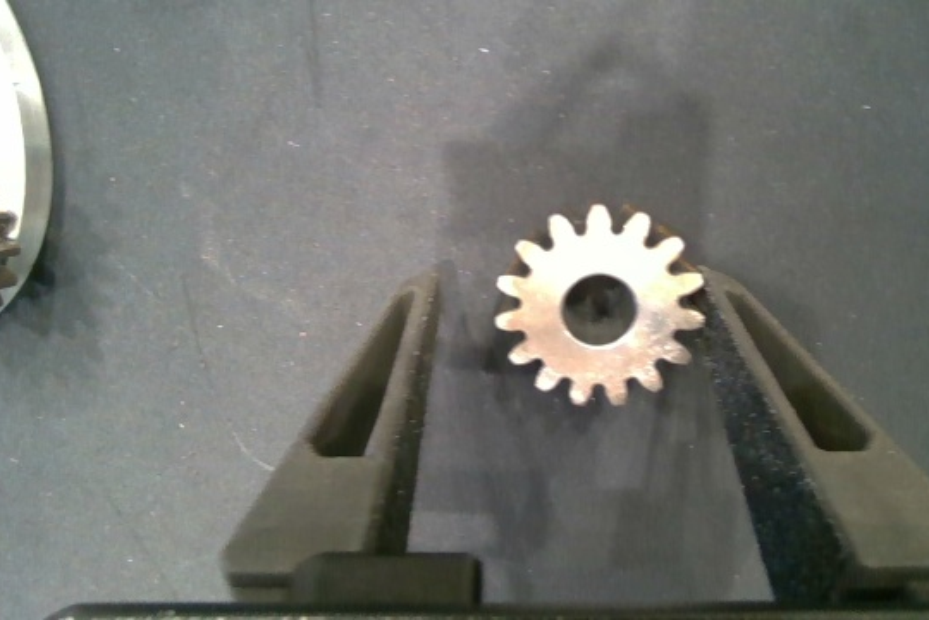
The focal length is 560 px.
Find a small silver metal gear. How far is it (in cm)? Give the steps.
Location: (599, 255)
Opposite edges: (600, 205), (600, 384)
Apparent size = 384 − 205 = 179 px
Physical size ≈ 3.7 cm
Distance from the camera = focal length × physical size ÷ apparent size = 560 × 3.7 ÷ 179 = 11.6 cm
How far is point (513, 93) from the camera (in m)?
0.126
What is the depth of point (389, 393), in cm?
8.7
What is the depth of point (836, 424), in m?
0.085
